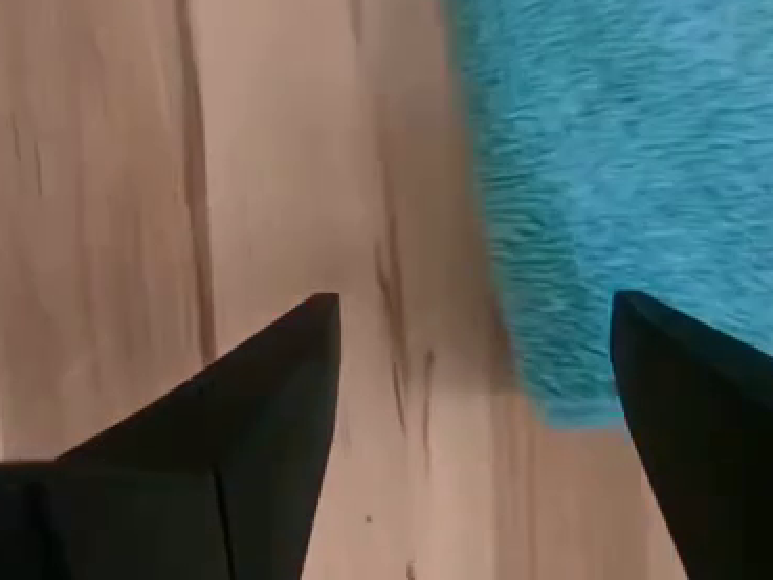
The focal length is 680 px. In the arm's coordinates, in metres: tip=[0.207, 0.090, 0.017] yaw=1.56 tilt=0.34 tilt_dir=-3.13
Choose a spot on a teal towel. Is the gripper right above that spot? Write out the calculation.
Teal towel: pixel (742, 76)
Where the gripper would land: (473, 295)
Gap right in the image ~ 0.053 m
Gap up in the image ~ 0.044 m
Image right, in the arm's axes = (cos(yaw), sin(yaw)) = (cos(1.56), sin(1.56)) = (0.011, 1.000)
Image up, in the arm's axes = (-sin(yaw), cos(yaw)) = (-1.000, 0.011)
Move = gap right * image right + gap up * image up = 0.053 * (0.011, 1.000) + 0.044 * (-1.000, 0.011) = (-0.043, 0.053) m
Goal = tip + move = (0.207, 0.090) + (-0.043, 0.053) = (0.164, 0.143) m
Distance to move = sqrt((-0.043)**2 + 0.053**2) = 0.068 m
Lined up (within 0.02 m)? 0.068 >= 0.02, so no
